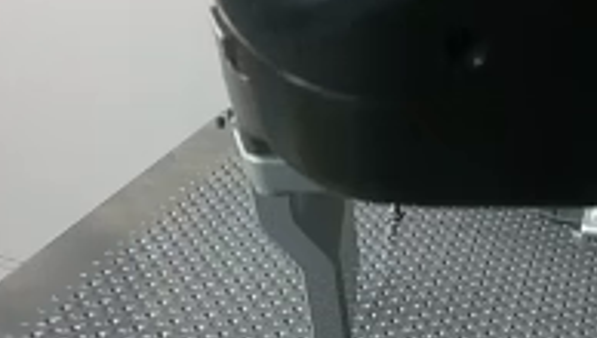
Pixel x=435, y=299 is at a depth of 82 cm.
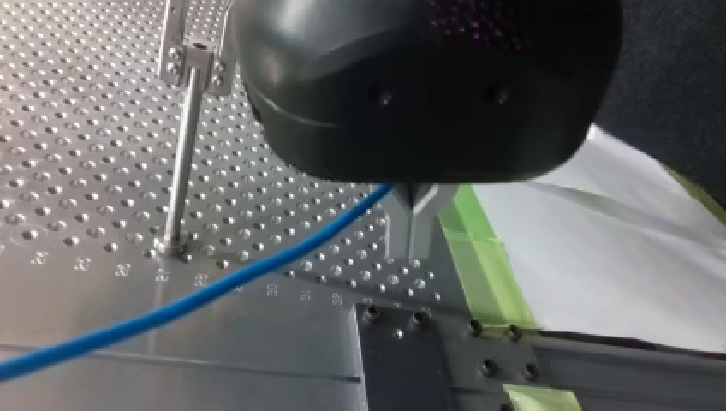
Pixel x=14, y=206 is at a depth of 29 cm.
